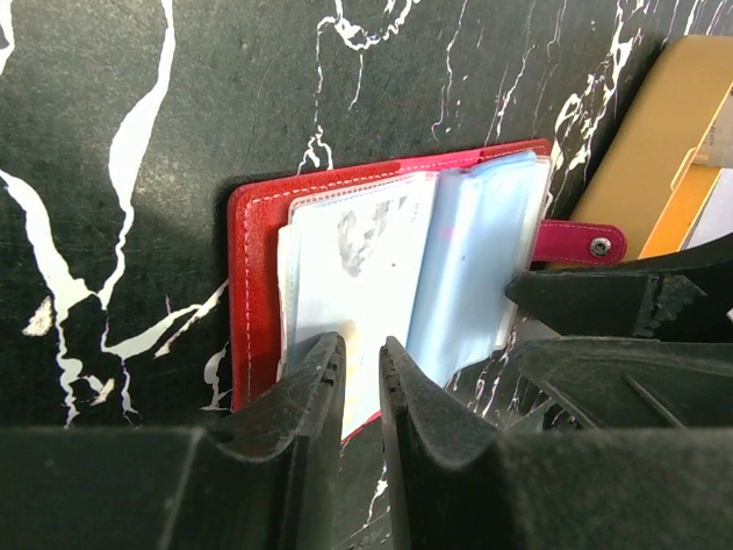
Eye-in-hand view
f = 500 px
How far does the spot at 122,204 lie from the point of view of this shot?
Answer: It's about 9.5 cm away.
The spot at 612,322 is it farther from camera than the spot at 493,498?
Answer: Yes
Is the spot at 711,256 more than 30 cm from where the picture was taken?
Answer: No
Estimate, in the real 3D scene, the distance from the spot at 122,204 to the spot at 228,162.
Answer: Straight line: 2.4 cm.
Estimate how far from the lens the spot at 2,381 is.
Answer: Looks like 9.2 cm.
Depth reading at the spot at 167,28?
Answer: About 8.9 cm.
